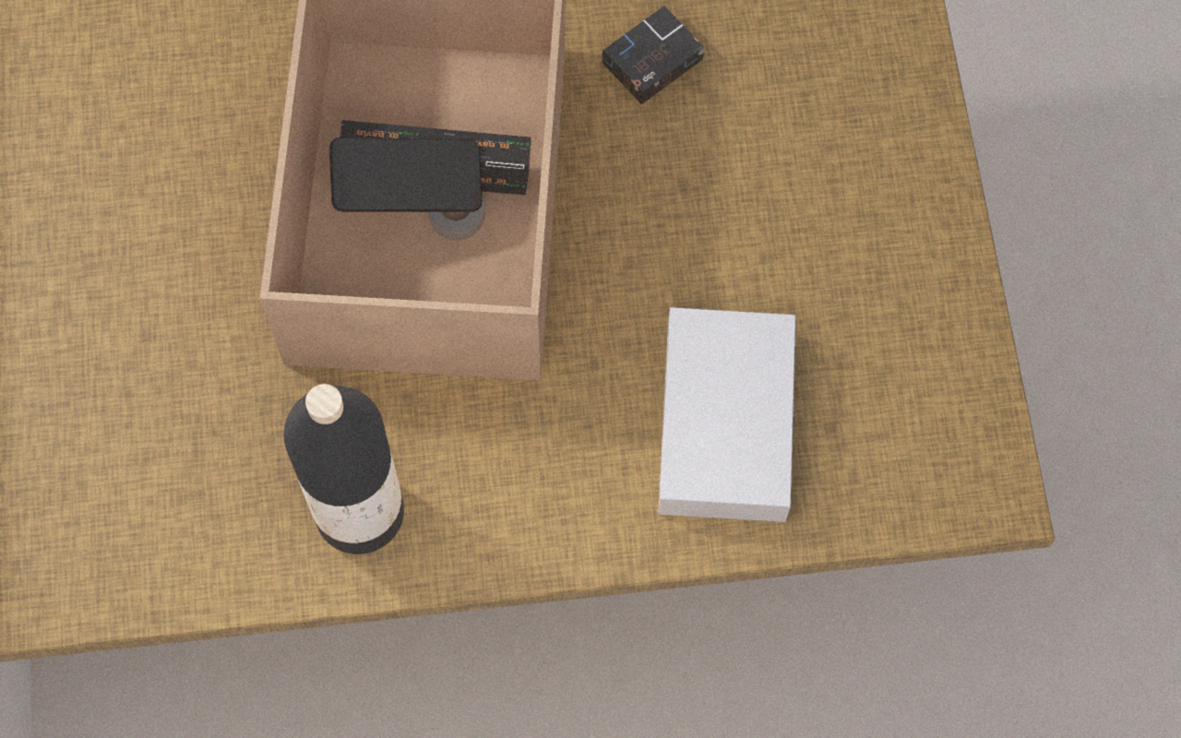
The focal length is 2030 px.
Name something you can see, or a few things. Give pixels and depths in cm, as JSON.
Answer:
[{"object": "phone", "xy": [405, 174], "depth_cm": 203.6}, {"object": "box", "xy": [652, 54], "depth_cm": 215.8}]

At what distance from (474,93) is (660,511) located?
0.51 meters

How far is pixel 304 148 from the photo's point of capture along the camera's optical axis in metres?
2.06

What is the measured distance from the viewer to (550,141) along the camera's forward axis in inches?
77.14

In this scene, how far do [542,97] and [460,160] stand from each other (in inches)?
6.17

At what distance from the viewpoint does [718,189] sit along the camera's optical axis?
6.993 ft

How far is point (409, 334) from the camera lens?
195.8 cm

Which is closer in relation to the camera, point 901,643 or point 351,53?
point 351,53

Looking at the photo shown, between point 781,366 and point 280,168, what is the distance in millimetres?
524

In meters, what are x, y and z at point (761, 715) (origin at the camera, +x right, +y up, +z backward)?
(0.216, -0.437, -2.569)

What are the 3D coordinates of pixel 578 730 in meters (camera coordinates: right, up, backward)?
(-0.015, -0.455, -2.560)

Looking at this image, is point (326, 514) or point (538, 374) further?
point (538, 374)

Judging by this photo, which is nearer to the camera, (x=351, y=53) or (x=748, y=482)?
(x=748, y=482)

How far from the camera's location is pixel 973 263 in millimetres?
2103

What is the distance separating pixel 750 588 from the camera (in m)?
2.63

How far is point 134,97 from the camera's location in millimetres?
2165

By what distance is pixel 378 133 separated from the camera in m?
2.07

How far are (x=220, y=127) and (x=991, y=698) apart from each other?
3.942ft
